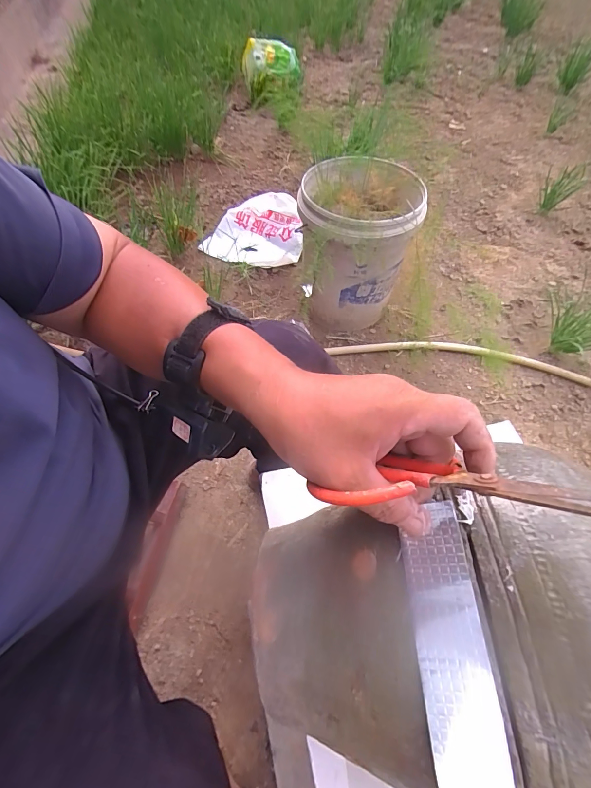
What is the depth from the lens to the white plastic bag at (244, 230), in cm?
127.2
